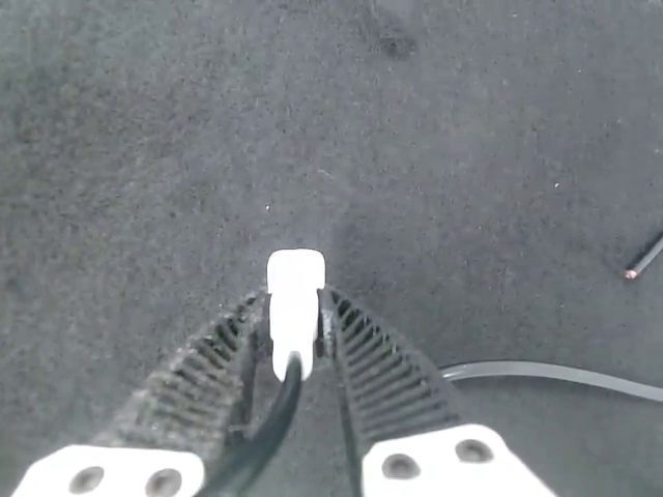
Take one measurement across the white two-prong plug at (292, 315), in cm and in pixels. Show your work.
Actual size ~ 1.3 cm
Opposite edges: (269, 315), (318, 315)
Size in pixels = 318 - 269 = 49 px
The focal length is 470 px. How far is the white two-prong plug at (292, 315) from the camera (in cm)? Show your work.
Distance = focal length * actual size / size in pixels = 470 * 1.3 / 49 = 12.5 cm
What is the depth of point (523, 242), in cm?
17.5
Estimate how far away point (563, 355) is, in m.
0.174
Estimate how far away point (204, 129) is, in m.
0.164
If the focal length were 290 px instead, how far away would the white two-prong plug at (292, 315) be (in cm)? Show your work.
Distance = focal length * actual size / size in pixels = 290 * 1.3 / 49 = 7.7 cm
